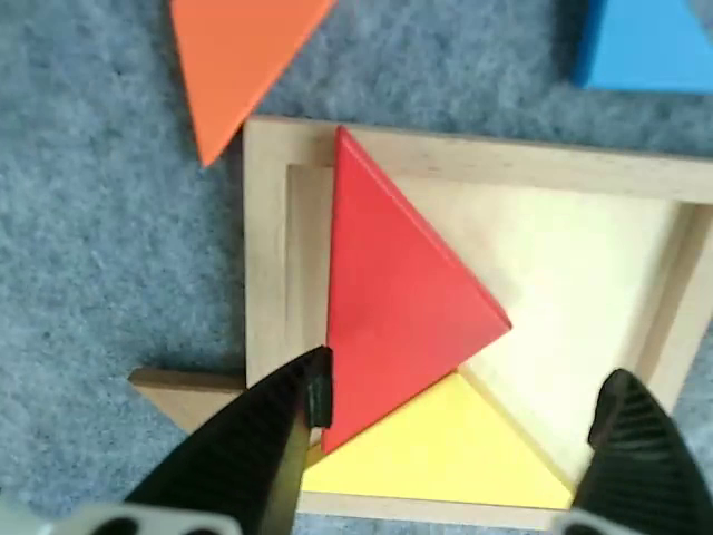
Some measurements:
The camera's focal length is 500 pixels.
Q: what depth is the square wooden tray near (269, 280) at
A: roughly 12.8 cm
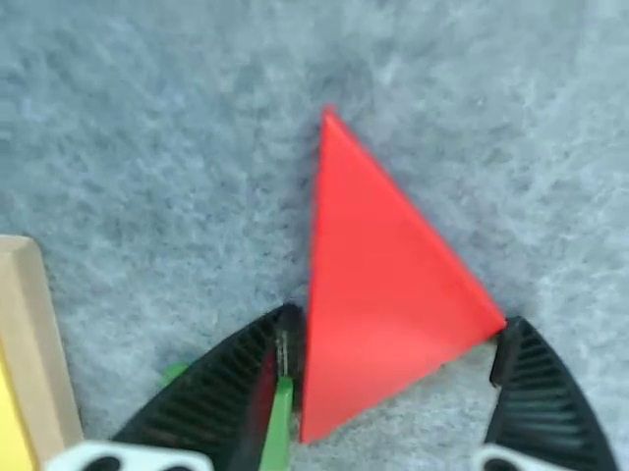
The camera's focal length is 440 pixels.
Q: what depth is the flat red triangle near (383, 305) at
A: roughly 10.4 cm
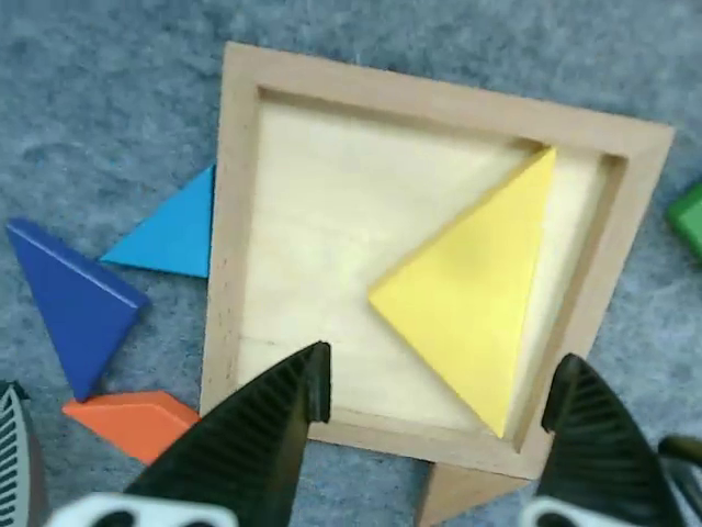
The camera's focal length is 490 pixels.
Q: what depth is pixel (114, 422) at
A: roughly 17.3 cm
